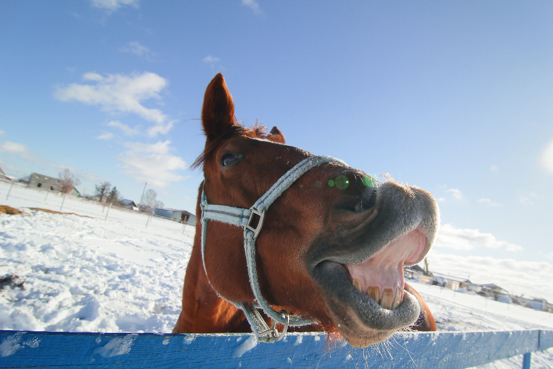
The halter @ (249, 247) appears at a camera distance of 66.0 cm.
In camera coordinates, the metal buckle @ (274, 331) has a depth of 62.6 cm.
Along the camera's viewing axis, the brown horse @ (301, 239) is 58.4 cm out.
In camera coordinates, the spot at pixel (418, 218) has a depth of 49.0 cm.
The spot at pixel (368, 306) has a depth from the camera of 48.6 cm.
